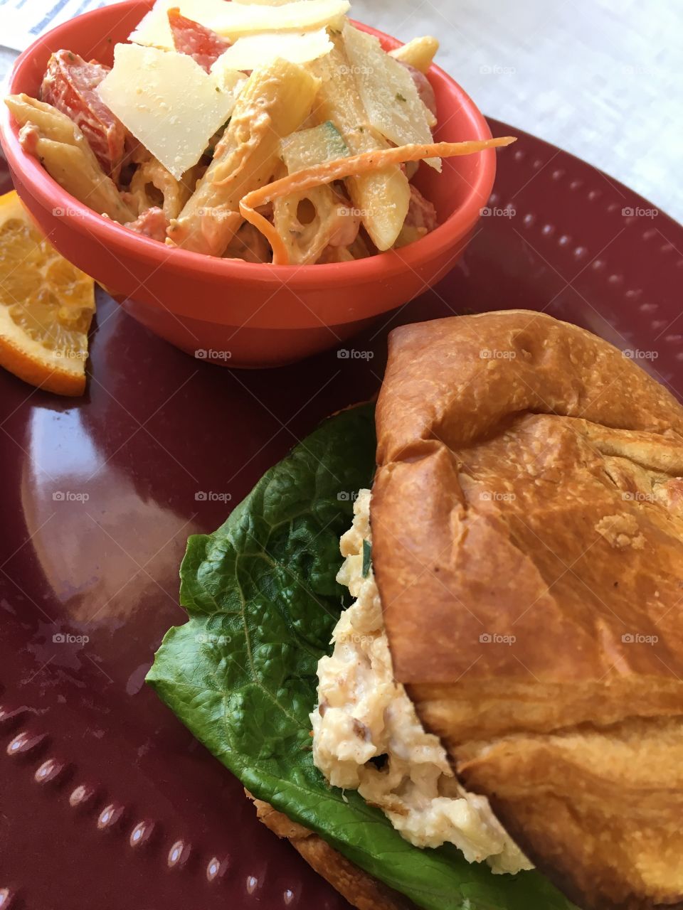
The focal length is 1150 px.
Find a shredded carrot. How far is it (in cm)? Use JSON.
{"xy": [346, 171], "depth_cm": 23.4}
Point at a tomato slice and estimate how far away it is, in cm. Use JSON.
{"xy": [85, 106], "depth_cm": 24.7}
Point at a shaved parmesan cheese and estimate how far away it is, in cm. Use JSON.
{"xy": [389, 93], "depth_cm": 25.3}
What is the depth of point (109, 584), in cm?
24.5
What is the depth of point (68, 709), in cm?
22.8
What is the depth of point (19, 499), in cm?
25.3
